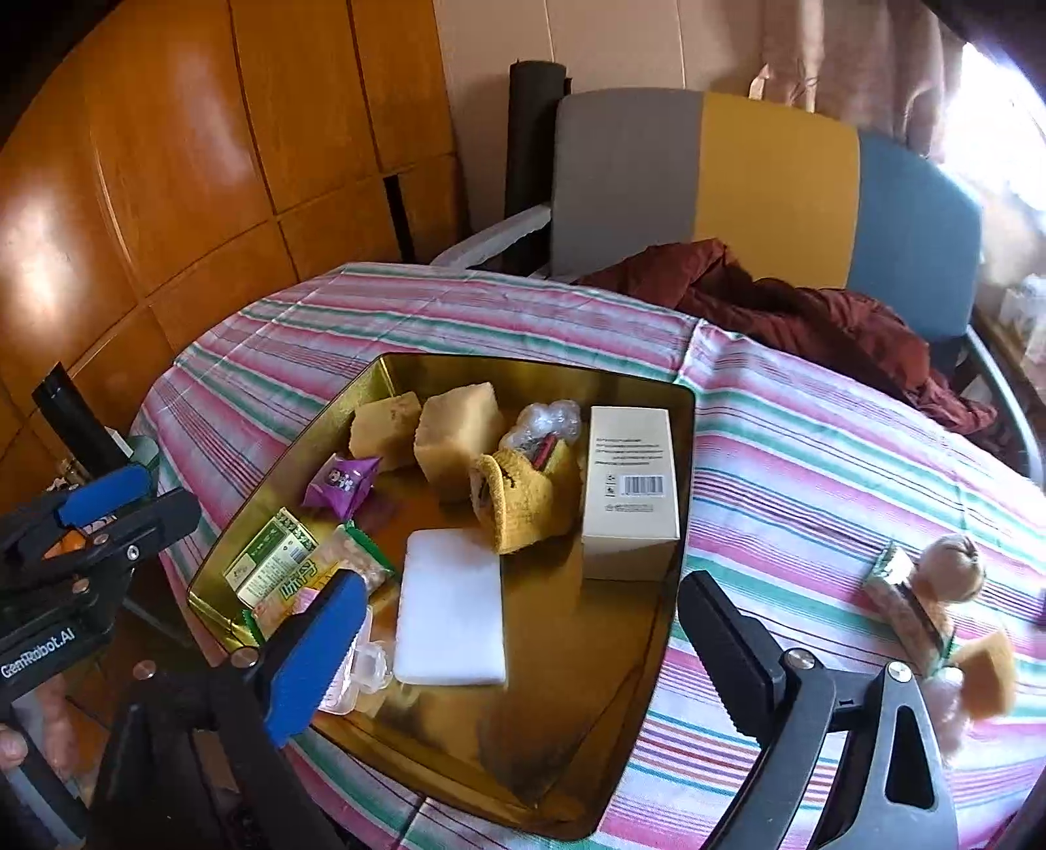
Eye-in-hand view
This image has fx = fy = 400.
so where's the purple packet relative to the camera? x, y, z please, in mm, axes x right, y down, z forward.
(-130, 19, 271)
